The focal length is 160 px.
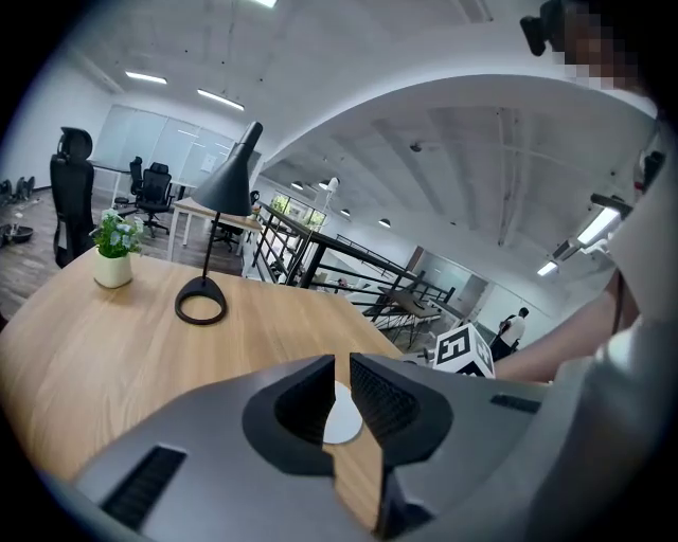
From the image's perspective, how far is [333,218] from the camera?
6338 millimetres

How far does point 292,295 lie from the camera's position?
2.203ft

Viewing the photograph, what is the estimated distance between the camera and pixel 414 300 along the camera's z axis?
207.3 cm

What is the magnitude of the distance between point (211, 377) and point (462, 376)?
37.1cm

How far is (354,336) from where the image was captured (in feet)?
1.945

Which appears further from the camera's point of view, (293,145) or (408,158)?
(408,158)

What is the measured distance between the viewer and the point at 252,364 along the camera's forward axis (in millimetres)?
296

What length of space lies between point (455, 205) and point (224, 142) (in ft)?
20.918

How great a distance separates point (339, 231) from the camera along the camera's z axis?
6.275 m

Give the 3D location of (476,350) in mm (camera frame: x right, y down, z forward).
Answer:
(160, 93, 144)

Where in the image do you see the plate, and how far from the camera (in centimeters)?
[341, 419], 26.2 centimeters

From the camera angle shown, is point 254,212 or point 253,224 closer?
point 253,224

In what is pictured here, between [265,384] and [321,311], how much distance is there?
0.608m

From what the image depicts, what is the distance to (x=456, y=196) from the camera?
3.096m

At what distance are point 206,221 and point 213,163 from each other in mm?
1649

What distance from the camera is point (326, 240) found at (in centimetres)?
122.3

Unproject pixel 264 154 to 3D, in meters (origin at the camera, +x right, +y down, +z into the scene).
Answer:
(-2.196, -3.430, 3.708)

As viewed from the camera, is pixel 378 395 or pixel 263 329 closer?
pixel 378 395
